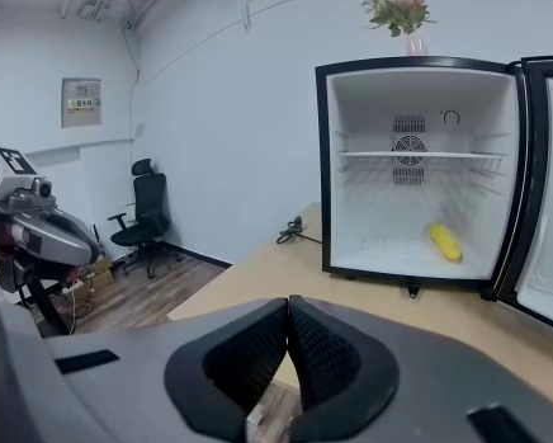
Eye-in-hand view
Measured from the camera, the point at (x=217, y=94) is 1.266 metres away.
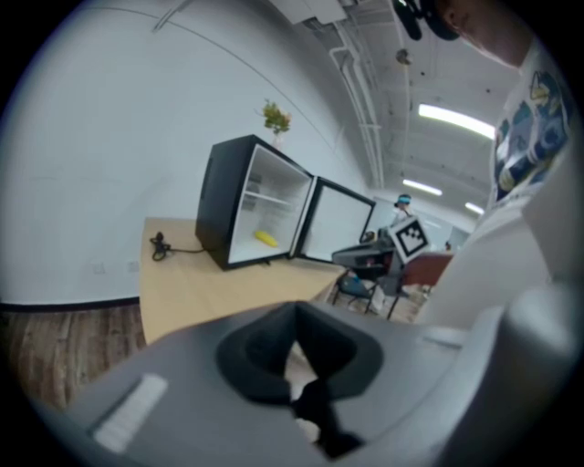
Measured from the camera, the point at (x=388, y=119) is 2.281 metres away.
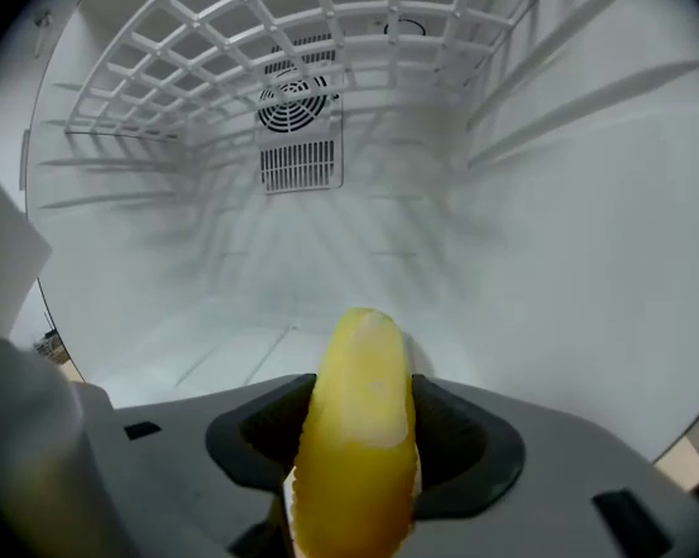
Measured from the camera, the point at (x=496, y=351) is 0.095 metres away.
